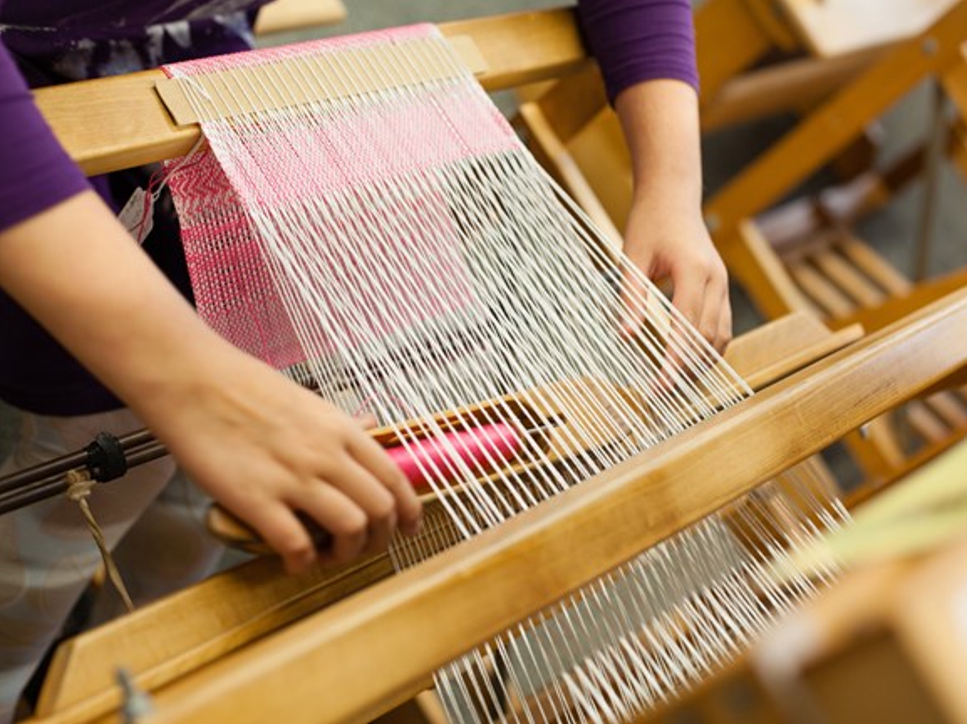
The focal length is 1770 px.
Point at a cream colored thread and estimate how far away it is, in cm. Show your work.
Location: (98, 535)
Endpoints: (72, 471), (129, 612)
Size in pixels = sqrt((129 - 72)**2 + (612 - 471)**2) = 152 px
Actual size ~ 10.6 cm
Depth = focal length * actual size / size in pixels = 1770 * 10.6 / 152 = 123.4 cm
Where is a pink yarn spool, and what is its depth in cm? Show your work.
Location: (456, 453)
Endpoints: (396, 465), (520, 439)
Size in pixels = sqrt((520 - 396)**2 + (465 - 439)**2) = 127 px
Actual size ~ 8.1 cm
Depth = focal length * actual size / size in pixels = 1770 * 8.1 / 127 = 112.9 cm
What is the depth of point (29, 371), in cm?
144.8
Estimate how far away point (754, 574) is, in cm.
119.9
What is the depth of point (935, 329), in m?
1.211
